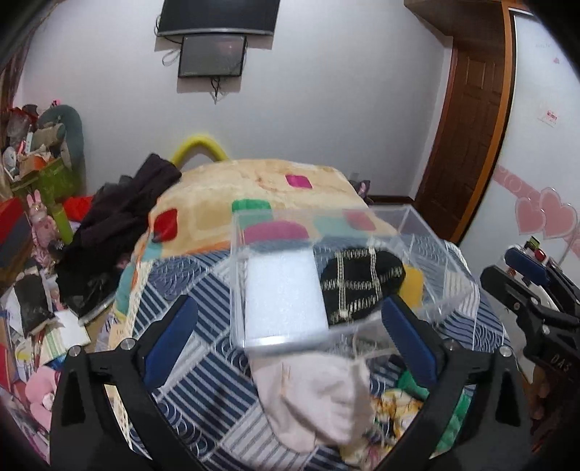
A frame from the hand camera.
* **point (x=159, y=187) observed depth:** 25.0 in
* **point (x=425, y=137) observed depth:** 71.8 in
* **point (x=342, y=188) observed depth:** 32.4 in
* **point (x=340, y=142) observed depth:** 64.3 in
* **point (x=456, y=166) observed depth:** 61.8 in
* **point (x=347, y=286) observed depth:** 9.8 in
